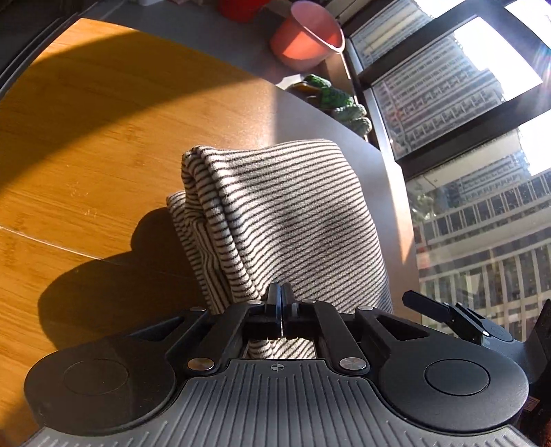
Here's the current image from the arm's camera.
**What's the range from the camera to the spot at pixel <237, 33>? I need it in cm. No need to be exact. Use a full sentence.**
The camera sees the spot at pixel <237, 33> at a depth of 118cm.

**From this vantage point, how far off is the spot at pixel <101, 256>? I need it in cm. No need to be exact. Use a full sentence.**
The z-distance from the camera to the spot at pixel <101, 256> is 15cm.

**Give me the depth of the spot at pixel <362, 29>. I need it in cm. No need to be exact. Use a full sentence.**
The spot at pixel <362, 29> has a depth from the camera of 143cm.

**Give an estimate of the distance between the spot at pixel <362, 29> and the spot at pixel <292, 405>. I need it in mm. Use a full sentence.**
The straight-line distance between the spot at pixel <362, 29> and the spot at pixel <292, 405> is 2167mm.

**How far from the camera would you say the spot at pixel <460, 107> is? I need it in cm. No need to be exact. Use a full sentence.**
From the lens, the spot at pixel <460, 107> is about 81cm away.

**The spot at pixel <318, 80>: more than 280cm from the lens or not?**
nope

